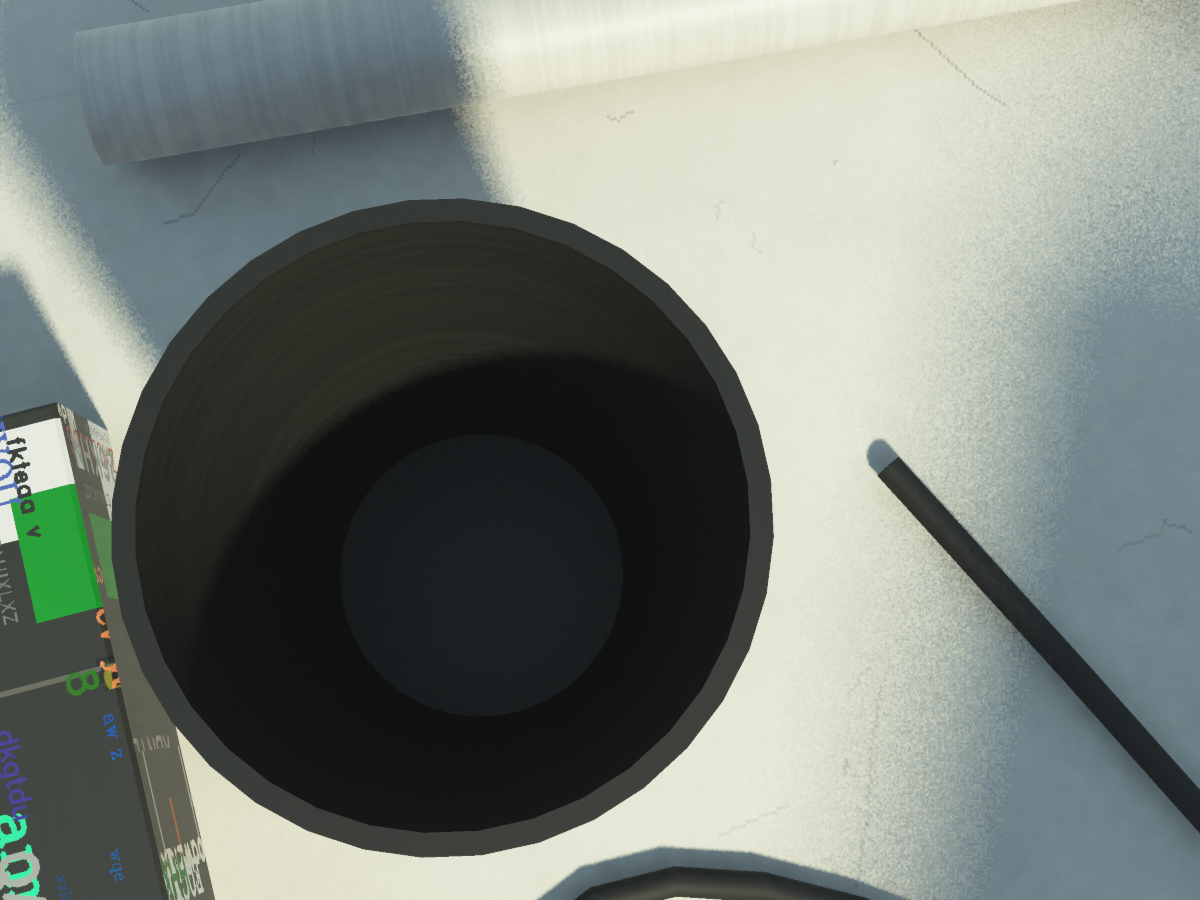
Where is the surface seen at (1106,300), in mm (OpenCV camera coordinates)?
(98, -29, 336)

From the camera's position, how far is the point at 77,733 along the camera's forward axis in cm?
28.6

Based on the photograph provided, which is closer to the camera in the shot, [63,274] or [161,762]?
[161,762]

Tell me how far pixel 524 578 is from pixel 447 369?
0.053 meters

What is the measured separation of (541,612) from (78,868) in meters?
0.092

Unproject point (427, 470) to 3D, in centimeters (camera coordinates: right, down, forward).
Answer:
(-3.2, 0.4, 32.4)

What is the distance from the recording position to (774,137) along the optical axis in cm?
33.9

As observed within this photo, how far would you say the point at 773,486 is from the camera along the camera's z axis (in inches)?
12.97

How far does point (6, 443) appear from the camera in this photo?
292 mm

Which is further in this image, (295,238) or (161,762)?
(161,762)

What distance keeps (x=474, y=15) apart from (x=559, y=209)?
4.1 centimetres

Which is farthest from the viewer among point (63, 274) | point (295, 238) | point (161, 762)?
point (63, 274)

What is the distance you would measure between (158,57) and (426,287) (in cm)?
9.7

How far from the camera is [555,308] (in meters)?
0.249

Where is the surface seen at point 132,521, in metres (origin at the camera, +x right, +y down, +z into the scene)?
(-0.059, 0.009, 0.218)

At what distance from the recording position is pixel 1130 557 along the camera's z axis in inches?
12.96

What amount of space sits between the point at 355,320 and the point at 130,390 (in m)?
0.095

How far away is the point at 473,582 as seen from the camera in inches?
12.67

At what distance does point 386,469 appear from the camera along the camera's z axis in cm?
32.3

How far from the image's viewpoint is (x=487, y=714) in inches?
12.54

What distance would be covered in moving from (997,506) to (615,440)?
8.5 cm

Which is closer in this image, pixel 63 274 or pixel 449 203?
pixel 449 203

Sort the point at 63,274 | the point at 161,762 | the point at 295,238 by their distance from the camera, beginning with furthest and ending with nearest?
the point at 63,274 → the point at 161,762 → the point at 295,238
